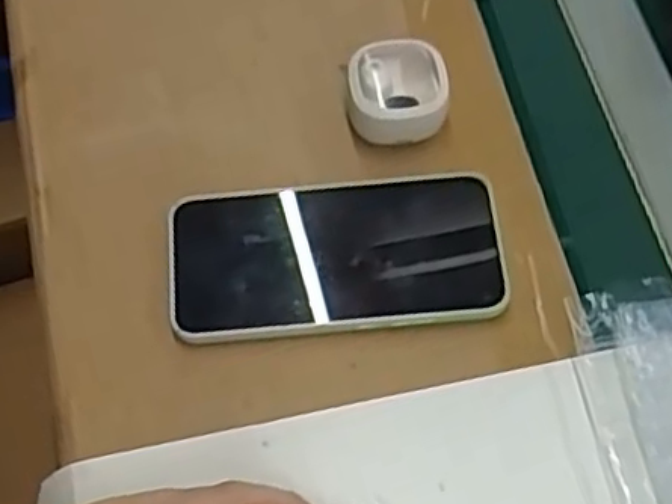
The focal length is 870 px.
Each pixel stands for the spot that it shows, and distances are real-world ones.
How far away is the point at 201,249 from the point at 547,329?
0.553 feet

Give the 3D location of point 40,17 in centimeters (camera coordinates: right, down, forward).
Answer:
(-16.6, -13.0, 50.5)

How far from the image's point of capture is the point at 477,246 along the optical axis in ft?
1.383

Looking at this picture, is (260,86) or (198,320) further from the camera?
(260,86)

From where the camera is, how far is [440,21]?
0.511 meters

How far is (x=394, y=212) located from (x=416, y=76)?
0.073m

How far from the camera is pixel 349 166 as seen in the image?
0.444 meters

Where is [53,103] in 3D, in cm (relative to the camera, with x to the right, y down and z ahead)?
(-15.1, -7.8, 47.6)

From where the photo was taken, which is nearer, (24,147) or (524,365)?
(524,365)

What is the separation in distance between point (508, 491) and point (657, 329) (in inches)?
4.11

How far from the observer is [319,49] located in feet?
1.602

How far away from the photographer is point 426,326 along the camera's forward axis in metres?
0.407

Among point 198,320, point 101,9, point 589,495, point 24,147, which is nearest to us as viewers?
point 589,495

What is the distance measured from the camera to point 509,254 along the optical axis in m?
0.424

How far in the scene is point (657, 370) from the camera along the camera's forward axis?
1.300 feet

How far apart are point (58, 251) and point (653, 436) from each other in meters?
0.291

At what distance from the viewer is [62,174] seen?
450 millimetres

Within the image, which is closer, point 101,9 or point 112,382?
point 112,382

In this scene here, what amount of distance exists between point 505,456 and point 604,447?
43 millimetres

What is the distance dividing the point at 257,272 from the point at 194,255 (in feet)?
0.106

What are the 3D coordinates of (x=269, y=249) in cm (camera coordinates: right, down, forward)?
(-3.2, -0.1, 42.1)

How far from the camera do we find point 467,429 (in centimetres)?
38.4

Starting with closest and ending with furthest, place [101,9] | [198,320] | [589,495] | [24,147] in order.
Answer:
[589,495]
[198,320]
[24,147]
[101,9]
